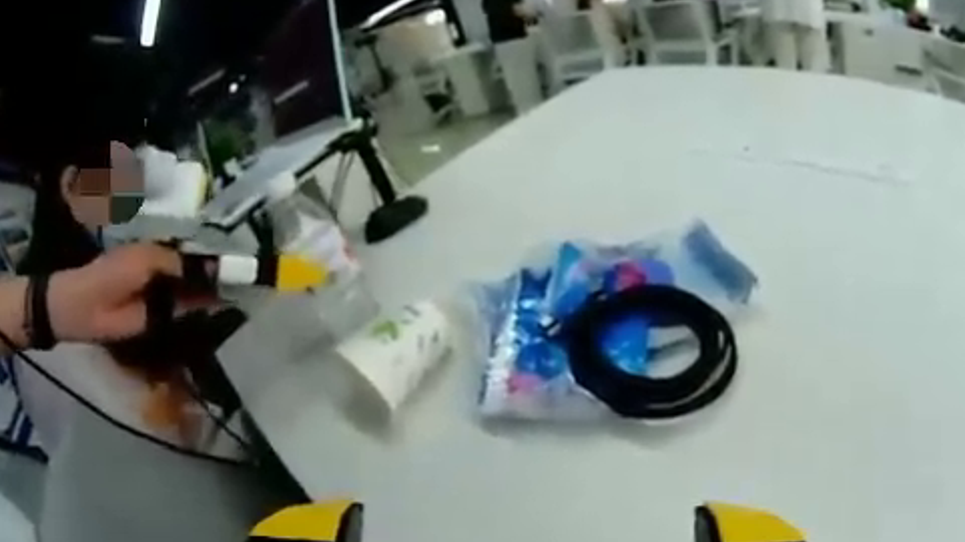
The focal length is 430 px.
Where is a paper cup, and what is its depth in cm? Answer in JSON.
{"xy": [392, 356], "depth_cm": 28.6}
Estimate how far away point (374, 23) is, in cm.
386.7
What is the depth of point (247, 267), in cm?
28.4
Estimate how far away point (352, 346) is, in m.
0.285
